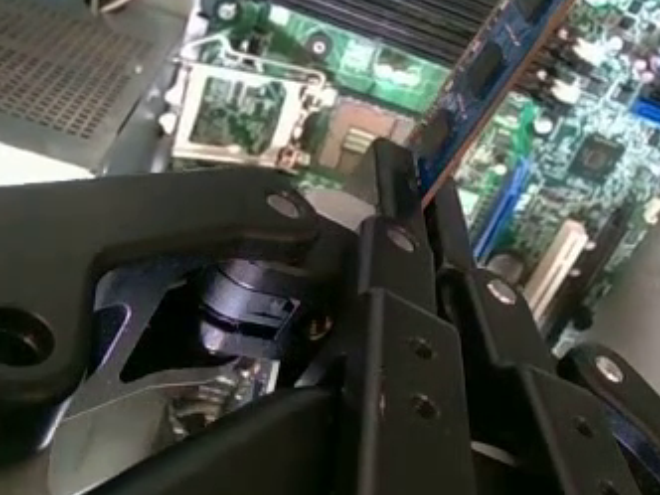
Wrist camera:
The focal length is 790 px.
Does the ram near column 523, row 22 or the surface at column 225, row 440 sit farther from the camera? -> ram near column 523, row 22
